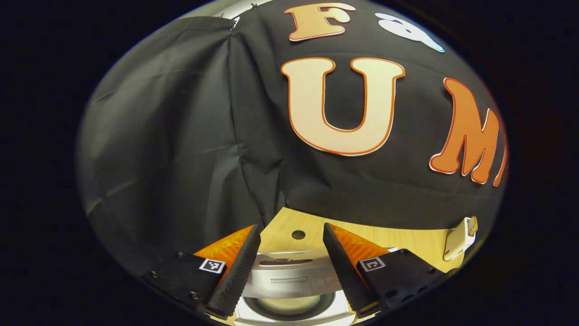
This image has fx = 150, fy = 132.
Along the camera's viewing axis, the surface at (249, 70) is 0.41m out.
From the camera's viewpoint, the farther of the surface at (183, 140) and the surface at (349, 61) is the surface at (183, 140).
The picture puts the surface at (349, 94) at a depth of 0.26m.
The camera is separated from the surface at (296, 113) by 0.36m.
The z-distance from the camera to the surface at (336, 246) is 0.10m.
The z-distance from the camera to the surface at (189, 82) is 0.36m.
